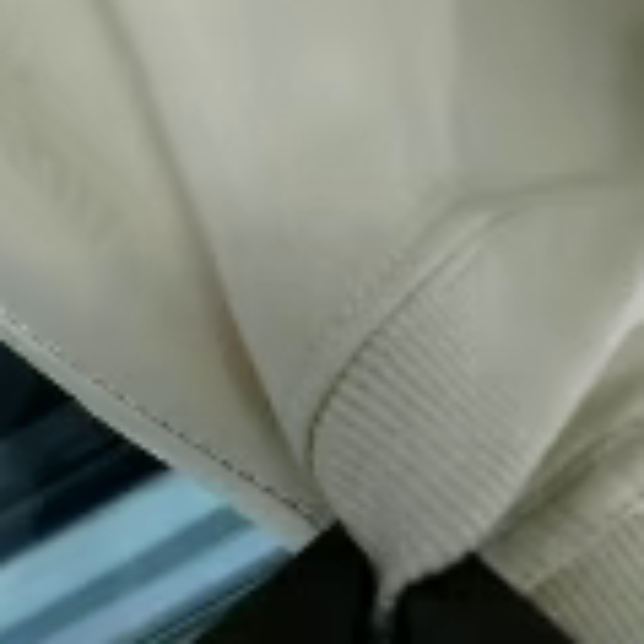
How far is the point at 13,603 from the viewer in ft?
0.946

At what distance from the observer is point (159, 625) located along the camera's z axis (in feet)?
0.958

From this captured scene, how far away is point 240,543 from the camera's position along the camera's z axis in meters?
0.284

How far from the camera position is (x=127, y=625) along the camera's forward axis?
291mm

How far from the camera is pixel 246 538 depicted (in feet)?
0.932

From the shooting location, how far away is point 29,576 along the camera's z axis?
0.286 metres

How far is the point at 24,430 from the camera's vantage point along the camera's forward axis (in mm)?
272

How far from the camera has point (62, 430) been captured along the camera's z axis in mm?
272
